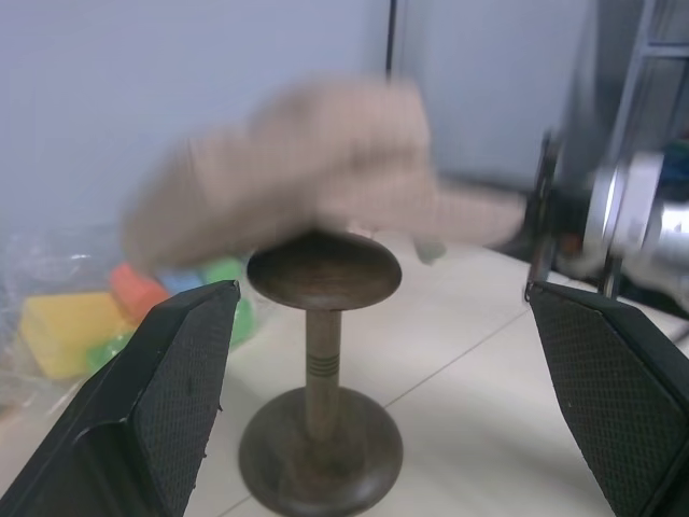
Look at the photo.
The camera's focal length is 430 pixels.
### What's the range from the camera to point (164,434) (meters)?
about 0.063m

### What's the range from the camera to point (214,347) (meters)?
about 0.085m

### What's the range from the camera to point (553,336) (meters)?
about 0.090m

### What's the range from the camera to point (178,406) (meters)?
about 0.068m

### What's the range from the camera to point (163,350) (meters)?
about 0.066m

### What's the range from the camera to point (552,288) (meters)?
about 0.091m

